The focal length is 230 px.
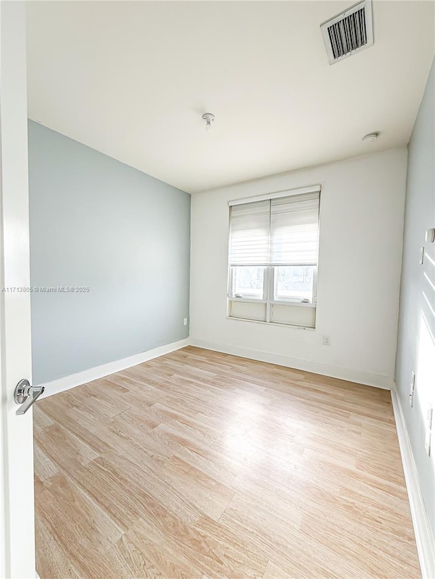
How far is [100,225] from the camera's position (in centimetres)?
274

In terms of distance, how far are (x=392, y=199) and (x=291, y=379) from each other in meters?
2.34

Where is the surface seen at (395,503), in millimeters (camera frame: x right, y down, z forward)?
(981, 1182, 1270)

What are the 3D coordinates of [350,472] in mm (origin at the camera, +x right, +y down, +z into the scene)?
(849, 1168, 1469)

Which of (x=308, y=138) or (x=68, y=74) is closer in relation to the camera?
(x=68, y=74)

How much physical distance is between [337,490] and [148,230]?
3.30 meters

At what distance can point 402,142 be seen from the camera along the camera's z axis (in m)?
2.36

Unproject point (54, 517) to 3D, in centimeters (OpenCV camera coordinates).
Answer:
(-82, 115, 116)

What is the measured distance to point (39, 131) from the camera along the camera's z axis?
219 centimetres

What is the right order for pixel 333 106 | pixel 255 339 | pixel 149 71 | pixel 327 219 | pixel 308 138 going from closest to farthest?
pixel 149 71
pixel 333 106
pixel 308 138
pixel 327 219
pixel 255 339

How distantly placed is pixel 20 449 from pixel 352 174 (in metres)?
3.52

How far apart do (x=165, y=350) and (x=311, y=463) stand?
2594 millimetres

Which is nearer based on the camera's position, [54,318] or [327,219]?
[54,318]

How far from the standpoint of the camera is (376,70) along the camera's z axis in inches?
60.7

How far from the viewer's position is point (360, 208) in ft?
8.86

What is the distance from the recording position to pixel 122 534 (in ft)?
3.58

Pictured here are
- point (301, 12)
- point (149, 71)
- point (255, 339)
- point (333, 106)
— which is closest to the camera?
point (301, 12)

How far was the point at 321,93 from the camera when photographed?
1739 millimetres

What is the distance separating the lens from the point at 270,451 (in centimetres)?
164

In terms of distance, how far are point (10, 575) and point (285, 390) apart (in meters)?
2.30

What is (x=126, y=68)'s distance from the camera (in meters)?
1.58

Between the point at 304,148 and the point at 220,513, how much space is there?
10.4 feet
